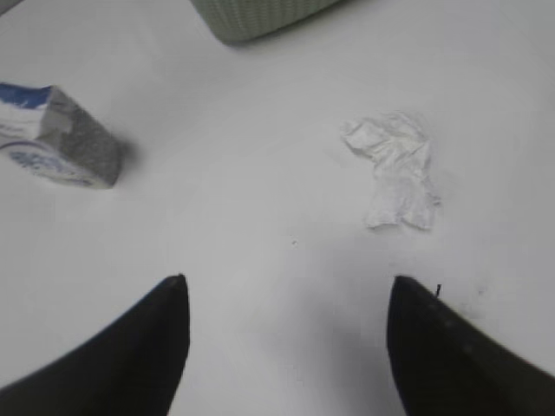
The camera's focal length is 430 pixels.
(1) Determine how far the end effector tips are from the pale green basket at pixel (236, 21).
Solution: Around 11.1 inches
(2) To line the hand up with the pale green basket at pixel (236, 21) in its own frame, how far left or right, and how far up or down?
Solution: Left by 1.5 inches, up by 3.1 inches
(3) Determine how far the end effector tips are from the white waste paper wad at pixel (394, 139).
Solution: Around 9.4 inches
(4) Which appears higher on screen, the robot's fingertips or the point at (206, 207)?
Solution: The point at (206, 207)
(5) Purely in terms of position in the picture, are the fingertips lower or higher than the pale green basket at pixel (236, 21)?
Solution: Lower
